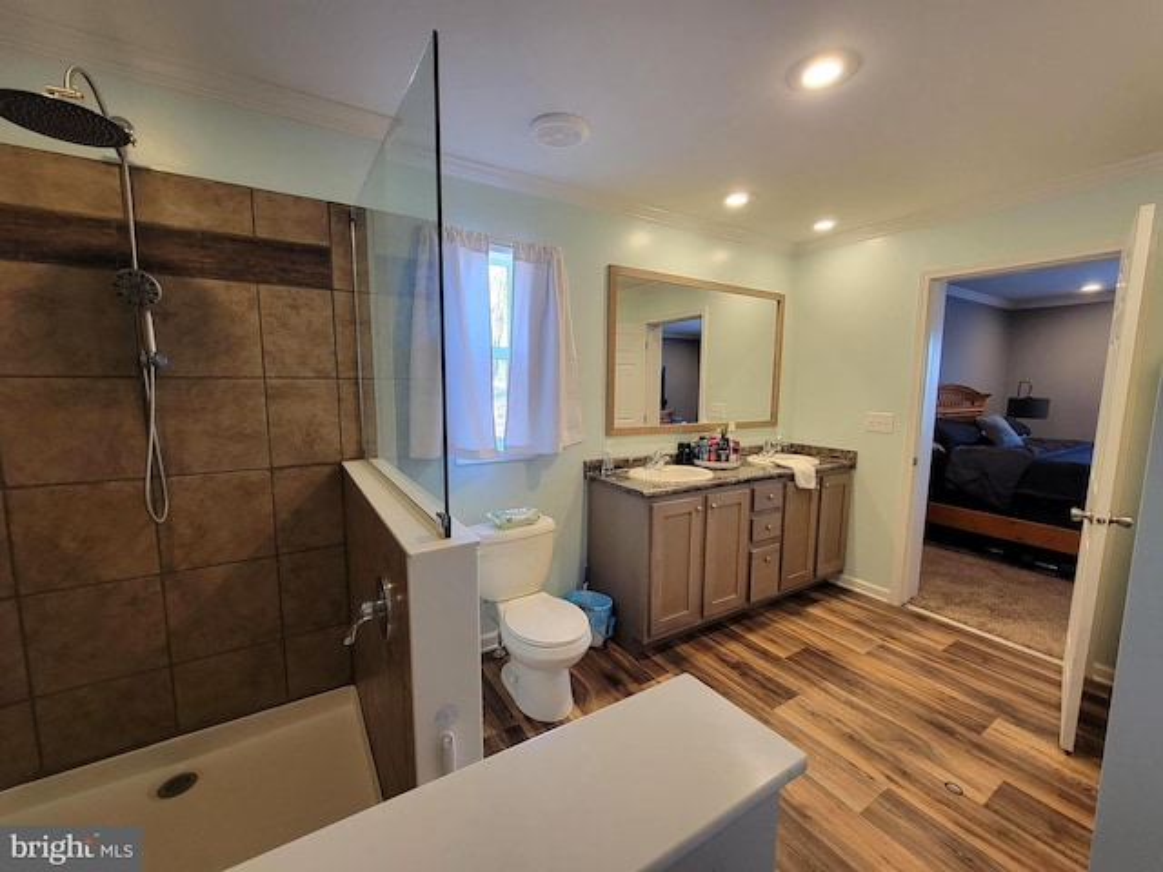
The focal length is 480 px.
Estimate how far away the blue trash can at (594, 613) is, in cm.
253.9
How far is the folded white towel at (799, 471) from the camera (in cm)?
287.7
